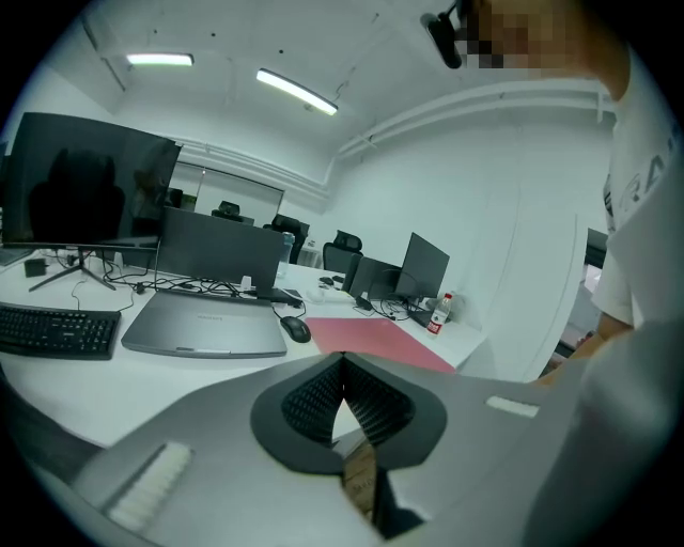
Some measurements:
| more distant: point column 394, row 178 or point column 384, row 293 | point column 394, row 178 |
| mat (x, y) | column 369, row 341 |
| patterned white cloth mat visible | nope |
